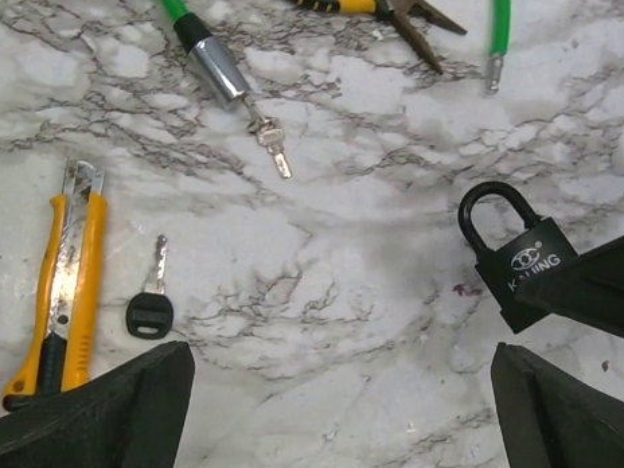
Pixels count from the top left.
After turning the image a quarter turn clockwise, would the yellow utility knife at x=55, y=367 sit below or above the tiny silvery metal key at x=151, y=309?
above
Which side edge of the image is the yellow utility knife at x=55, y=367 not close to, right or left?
right
